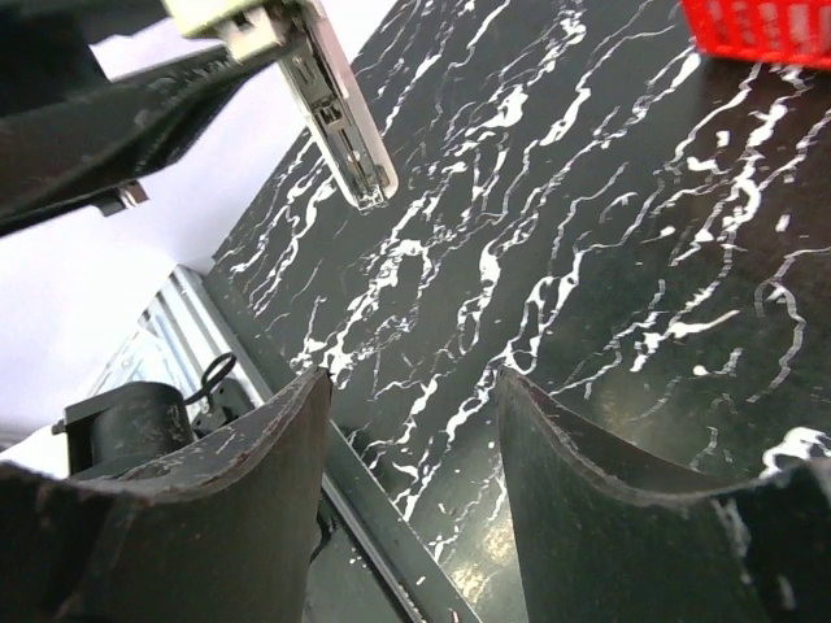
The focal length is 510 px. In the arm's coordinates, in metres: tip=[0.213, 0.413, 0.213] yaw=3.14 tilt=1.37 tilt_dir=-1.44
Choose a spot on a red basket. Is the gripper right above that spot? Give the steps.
Red basket: at (771, 31)
Where the gripper would land: (602, 471)
Gap right in the image ≈ 0.145 m
Gap up in the image ≈ 0.218 m
Image right, in the arm's axes = (cos(yaw), sin(yaw)) = (cos(3.14), sin(3.14)) = (-1.000, 0.002)
Image up, in the arm's axes = (-sin(yaw), cos(yaw)) = (-0.002, -1.000)
Move = gap right × image right + gap up × image up = 0.145 × (-1.000, 0.002) + 0.218 × (-0.002, -1.000) = (-0.145, -0.218) m
Target = tip + move = (0.213, 0.413) + (-0.145, -0.218) = (0.068, 0.195) m
Distance to move = √((-0.145)² + (-0.218)²) = 0.262 m
Lined up (within 0.02 m)? 0.262 ≥ 0.02, so no
